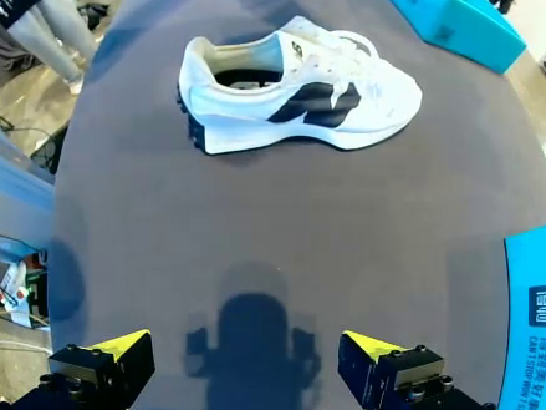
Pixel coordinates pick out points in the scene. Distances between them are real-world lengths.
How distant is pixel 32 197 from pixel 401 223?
766 mm

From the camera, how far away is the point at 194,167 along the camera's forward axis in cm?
28.2

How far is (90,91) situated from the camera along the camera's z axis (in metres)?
0.319

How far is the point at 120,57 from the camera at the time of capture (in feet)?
1.124

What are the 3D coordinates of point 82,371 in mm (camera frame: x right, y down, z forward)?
(-58, 49, 52)

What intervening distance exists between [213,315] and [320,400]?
14.7cm

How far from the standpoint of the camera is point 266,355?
22.6 centimetres

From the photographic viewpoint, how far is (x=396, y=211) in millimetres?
280

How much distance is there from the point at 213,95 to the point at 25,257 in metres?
0.966

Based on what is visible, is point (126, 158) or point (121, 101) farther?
point (121, 101)

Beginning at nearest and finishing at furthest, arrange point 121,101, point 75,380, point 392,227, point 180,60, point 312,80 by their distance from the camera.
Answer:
point 75,380 < point 312,80 < point 392,227 < point 121,101 < point 180,60

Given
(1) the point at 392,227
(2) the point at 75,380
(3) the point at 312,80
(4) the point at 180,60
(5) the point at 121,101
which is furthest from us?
(4) the point at 180,60

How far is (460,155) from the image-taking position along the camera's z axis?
0.316 metres

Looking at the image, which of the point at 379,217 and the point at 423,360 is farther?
the point at 379,217

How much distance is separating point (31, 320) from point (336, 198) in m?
1.043

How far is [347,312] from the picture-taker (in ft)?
0.801

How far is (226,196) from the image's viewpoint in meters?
0.274

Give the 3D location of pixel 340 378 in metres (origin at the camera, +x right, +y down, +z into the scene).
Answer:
(0.075, 0.175, 0.222)

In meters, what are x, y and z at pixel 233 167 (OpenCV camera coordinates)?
(-0.043, -0.042, 0.284)

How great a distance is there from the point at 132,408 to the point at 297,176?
325 millimetres

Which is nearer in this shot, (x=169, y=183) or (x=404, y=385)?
(x=404, y=385)

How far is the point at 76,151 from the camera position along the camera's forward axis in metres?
0.285

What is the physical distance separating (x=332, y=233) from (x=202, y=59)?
210 mm
